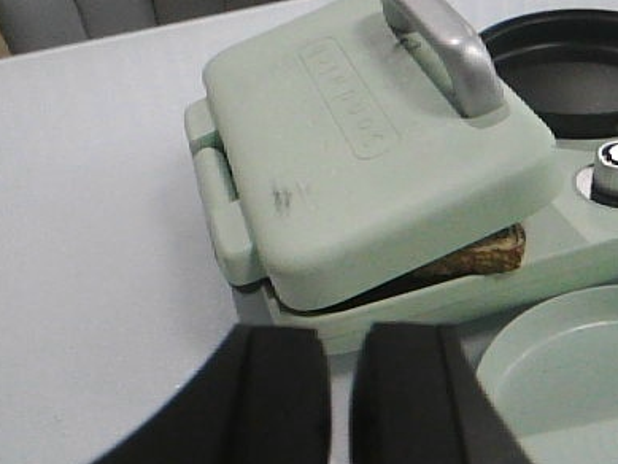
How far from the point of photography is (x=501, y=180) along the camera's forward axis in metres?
0.379

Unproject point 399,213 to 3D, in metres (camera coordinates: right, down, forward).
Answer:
(0.045, -0.009, 0.383)

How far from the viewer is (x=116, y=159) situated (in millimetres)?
670

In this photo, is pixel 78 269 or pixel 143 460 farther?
pixel 78 269

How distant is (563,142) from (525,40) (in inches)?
5.62

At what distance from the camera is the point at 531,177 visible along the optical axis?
0.381m

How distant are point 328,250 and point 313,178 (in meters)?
0.055

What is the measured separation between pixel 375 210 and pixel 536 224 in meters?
0.105

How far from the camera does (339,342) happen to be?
0.410 meters

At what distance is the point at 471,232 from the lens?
1.278ft

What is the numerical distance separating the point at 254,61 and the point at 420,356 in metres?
0.452

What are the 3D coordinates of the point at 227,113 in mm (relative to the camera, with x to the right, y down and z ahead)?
(-52, -76, 503)

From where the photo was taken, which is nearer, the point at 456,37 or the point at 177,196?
the point at 456,37

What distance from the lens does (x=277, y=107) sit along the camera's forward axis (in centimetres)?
48.7

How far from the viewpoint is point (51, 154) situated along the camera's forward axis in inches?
27.21

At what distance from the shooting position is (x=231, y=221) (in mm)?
438

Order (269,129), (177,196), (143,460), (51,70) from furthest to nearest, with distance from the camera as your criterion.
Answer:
(51,70), (177,196), (269,129), (143,460)

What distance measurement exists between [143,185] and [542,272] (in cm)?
34.3

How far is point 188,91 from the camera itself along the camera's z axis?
0.754 metres

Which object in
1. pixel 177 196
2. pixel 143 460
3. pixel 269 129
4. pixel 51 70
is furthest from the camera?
pixel 51 70

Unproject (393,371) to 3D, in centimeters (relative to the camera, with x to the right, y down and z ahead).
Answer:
(1.1, 1.8, 10.2)

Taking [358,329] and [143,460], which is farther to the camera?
[358,329]

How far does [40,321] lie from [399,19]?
302mm
